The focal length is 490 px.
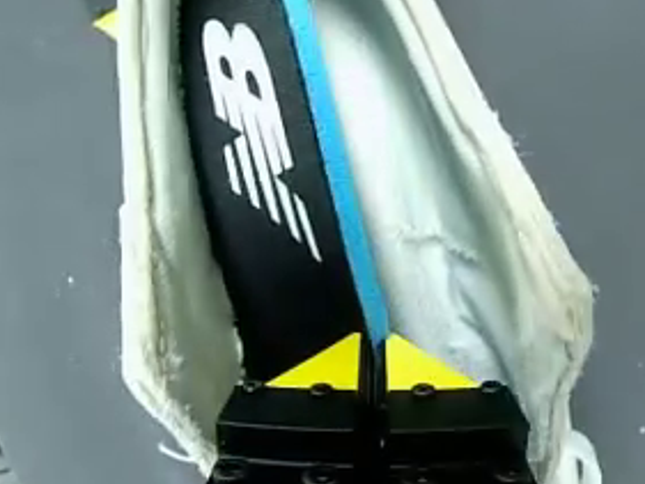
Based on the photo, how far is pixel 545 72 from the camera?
0.16m

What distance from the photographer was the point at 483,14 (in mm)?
161

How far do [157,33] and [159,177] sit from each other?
35 millimetres

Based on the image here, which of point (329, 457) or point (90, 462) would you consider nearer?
point (329, 457)

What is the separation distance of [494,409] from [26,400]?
0.24 meters

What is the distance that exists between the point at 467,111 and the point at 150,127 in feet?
0.23

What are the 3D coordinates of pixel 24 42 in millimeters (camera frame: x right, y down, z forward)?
(-162, -96, 206)

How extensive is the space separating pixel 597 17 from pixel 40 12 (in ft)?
0.87

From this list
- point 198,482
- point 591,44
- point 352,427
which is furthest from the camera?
point 198,482

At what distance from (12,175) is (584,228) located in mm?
259

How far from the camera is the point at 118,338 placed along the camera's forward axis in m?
0.20

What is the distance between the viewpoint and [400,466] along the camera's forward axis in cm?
7.7

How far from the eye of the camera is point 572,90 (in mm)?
156

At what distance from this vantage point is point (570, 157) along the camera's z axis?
0.16 meters

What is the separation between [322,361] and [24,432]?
21.9 cm

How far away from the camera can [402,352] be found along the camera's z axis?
0.11m

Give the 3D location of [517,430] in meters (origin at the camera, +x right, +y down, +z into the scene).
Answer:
(0.033, 0.035, 0.077)

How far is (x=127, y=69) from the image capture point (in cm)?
10.2

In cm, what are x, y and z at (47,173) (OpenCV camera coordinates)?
(-13.2, -2.7, 20.4)

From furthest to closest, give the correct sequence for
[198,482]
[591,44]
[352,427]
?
[198,482], [591,44], [352,427]

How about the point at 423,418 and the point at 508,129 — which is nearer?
the point at 423,418

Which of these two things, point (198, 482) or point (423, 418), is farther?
point (198, 482)

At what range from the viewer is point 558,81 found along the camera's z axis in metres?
0.16
